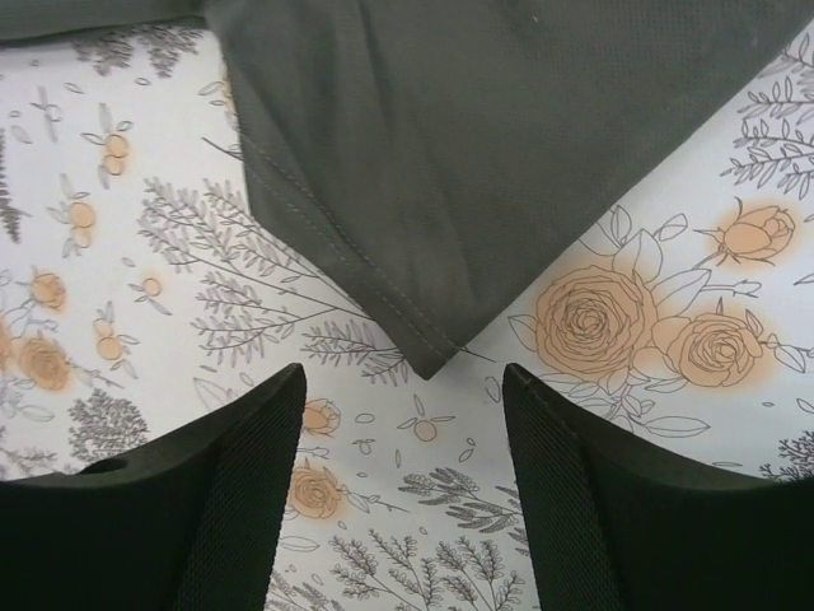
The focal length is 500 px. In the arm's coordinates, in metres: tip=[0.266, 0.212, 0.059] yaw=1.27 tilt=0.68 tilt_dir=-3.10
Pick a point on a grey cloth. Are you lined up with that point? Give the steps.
Grey cloth: pixel (436, 143)
Spot straight below the gripper: (430, 341)
Error right in the picture ≈ 0.001 m
Error up in the picture ≈ 0.069 m
Picture right, in the arm's axes = (cos(yaw), sin(yaw)) = (cos(1.27), sin(1.27)) = (0.296, 0.955)
Picture up, in the arm's axes = (-sin(yaw), cos(yaw)) = (-0.955, 0.296)
Move = error right × picture right + error up × picture up = 0.001 × (0.296, 0.955) + 0.069 × (-0.955, 0.296) = (-0.066, 0.021) m
New position = tip + move = (0.266, 0.212) + (-0.066, 0.021) = (0.200, 0.233) m
Length of the move = √((-0.066)² + 0.021²) = 0.069 m
Lined up (within 0.02 m)? 0.069 ≥ 0.02, so no
